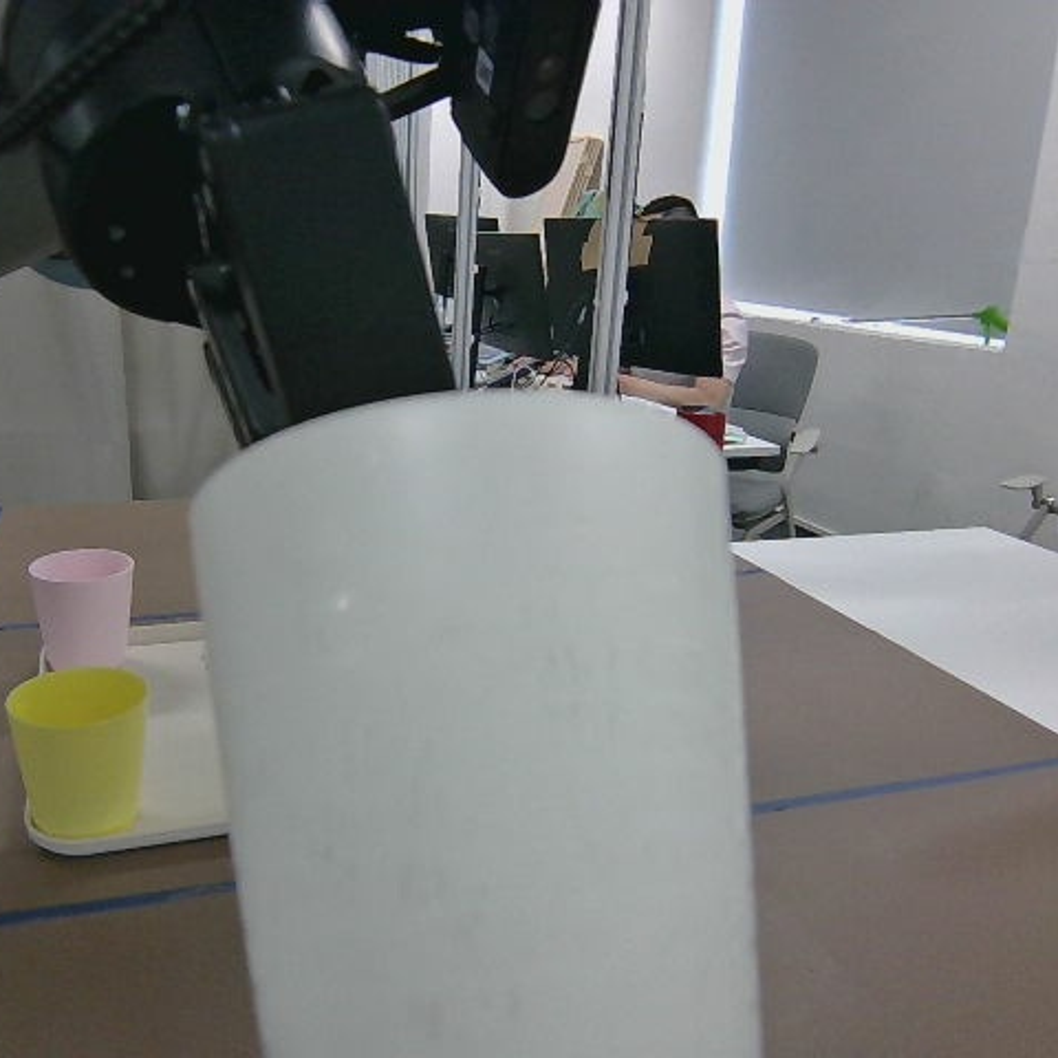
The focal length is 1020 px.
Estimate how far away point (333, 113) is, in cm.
16.1
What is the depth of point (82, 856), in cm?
57.5
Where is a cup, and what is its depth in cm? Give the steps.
Pixel: (80, 717)
Edge pixels: (77, 668), (77, 838)
Span in pixels = 838 − 668 = 170 px
Actual span ≈ 9.8 cm
Distance from the camera = focal length × actual span / span in pixels = 1020 × 9.8 / 170 = 58.8 cm
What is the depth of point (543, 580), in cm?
13.1
